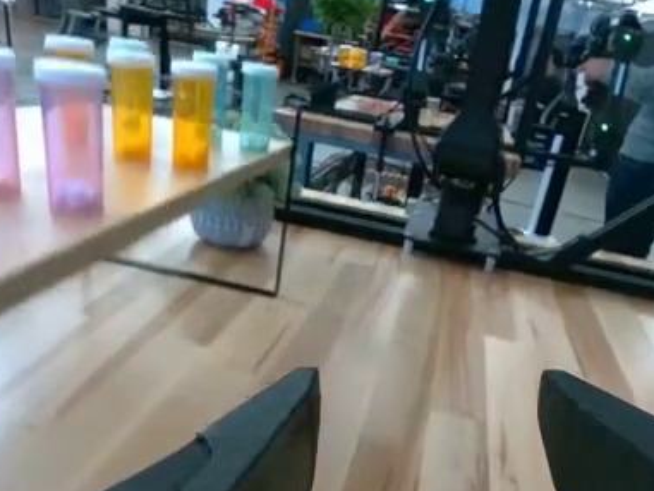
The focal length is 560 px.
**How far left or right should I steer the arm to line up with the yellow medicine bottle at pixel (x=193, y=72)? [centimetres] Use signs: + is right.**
-13.1

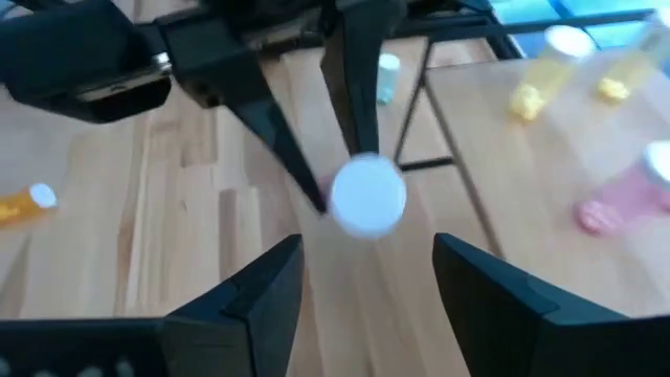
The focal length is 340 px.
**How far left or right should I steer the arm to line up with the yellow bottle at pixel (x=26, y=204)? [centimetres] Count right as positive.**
-33.9

